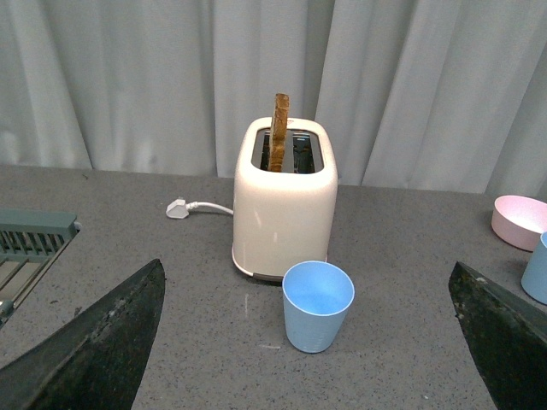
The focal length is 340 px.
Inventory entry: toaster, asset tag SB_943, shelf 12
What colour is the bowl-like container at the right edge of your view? Pink
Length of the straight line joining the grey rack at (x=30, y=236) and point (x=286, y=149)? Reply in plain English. Approximately 18.1 inches.
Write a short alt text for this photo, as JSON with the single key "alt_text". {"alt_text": "A toaster with a slice of bread sticking out, surrounded by cups and other items on a grey surface in front of a pale curtain"}
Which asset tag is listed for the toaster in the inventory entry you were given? SB_943
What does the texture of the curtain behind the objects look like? The curtain is plain, with soft vertical folds running down it.
